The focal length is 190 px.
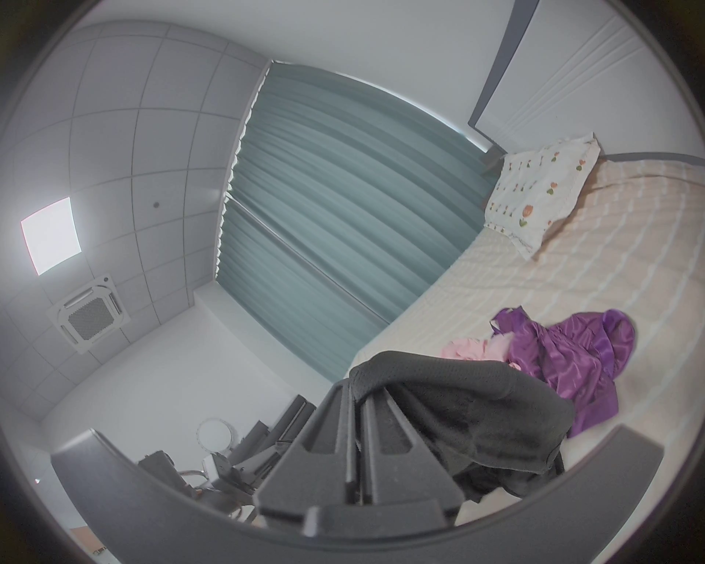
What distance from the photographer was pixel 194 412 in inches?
71.15

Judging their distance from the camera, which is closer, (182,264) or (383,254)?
(383,254)

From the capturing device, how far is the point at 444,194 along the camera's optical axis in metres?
1.29

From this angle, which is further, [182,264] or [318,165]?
[182,264]

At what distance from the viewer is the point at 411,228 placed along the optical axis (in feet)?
4.90

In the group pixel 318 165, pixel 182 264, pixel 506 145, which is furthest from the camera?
pixel 182 264

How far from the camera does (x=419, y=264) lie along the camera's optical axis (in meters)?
1.58

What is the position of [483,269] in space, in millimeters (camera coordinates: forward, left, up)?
(718, -564, 55)

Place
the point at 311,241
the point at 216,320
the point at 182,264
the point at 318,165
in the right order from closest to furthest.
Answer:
the point at 318,165, the point at 311,241, the point at 182,264, the point at 216,320

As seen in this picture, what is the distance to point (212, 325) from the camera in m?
2.75

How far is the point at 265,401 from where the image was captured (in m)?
2.42

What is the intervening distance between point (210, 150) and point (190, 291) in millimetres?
2226

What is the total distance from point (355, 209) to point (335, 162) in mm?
451

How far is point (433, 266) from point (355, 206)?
2.759 ft

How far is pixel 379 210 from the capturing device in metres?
1.52

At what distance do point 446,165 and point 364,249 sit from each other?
0.97 metres

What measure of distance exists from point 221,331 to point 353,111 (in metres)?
3.39

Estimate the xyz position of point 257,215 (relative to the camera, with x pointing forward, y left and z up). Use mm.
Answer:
(2012, 1094, 780)

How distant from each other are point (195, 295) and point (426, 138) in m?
3.74

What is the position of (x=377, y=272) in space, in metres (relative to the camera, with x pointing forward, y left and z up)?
(1.768, -0.240, 0.091)

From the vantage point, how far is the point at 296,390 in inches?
98.13

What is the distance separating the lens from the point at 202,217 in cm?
200.4
